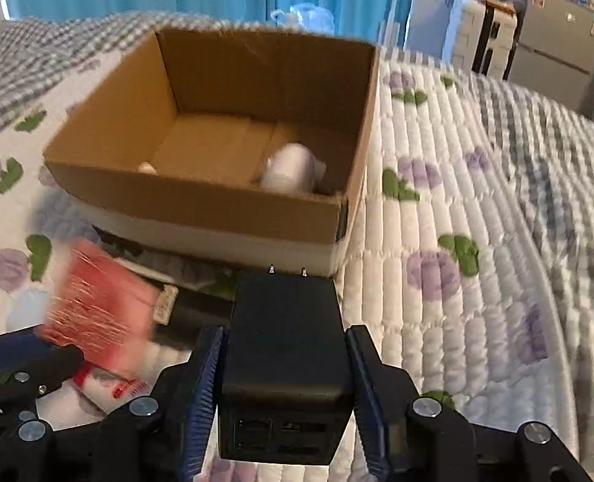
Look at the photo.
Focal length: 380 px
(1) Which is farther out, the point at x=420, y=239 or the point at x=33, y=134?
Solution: The point at x=33, y=134.
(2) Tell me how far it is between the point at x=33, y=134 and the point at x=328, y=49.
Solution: 333 mm.
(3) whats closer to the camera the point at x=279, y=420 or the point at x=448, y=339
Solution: The point at x=279, y=420.
